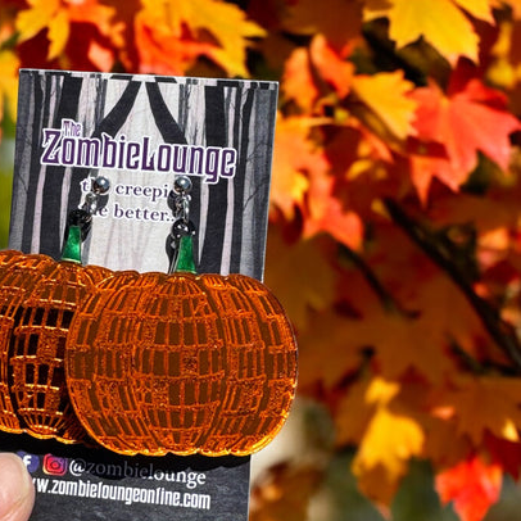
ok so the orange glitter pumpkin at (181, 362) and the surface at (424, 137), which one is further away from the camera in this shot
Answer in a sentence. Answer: Of the orange glitter pumpkin at (181, 362) and the surface at (424, 137), the one farther from the camera is the surface at (424, 137).
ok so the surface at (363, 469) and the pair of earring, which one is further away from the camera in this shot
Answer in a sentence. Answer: Of the surface at (363, 469) and the pair of earring, the one farther from the camera is the surface at (363, 469).
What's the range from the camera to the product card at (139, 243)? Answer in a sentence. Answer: The camera's distance to the product card at (139, 243) comes out to 11.9 in.
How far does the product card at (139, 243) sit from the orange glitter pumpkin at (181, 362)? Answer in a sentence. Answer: Measured point to point, the orange glitter pumpkin at (181, 362) and the product card at (139, 243) are 1.3 in apart.
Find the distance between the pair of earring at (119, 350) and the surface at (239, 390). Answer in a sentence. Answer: From the pair of earring at (119, 350) to the surface at (239, 390) it is 0.9 in.
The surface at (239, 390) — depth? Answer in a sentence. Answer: Relative to the camera, the surface at (239, 390) sits at a depth of 11.2 in.
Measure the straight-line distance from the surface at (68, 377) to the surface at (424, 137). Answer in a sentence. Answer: From the surface at (68, 377) to the surface at (424, 137) it is 5.4 in.
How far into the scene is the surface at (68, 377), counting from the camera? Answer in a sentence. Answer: Measured from the camera, the surface at (68, 377) is 11.2 in away.
